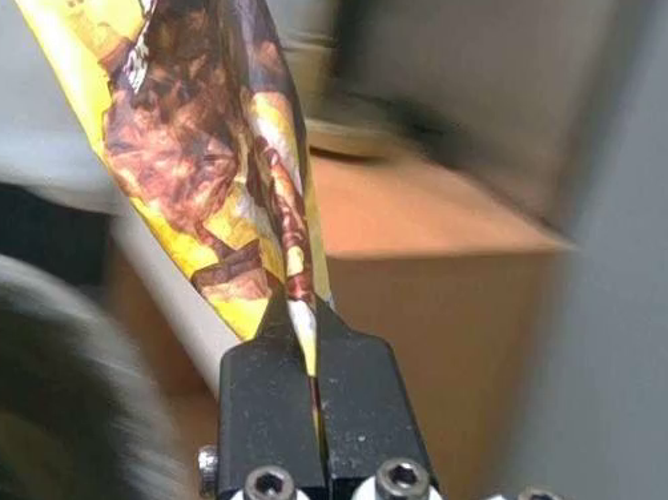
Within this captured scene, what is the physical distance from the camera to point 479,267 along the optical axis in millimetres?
606

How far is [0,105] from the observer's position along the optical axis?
0.628 meters

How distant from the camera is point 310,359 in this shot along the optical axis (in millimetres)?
126

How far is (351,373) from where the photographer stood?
0.408 feet

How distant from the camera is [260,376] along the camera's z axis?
0.121 m
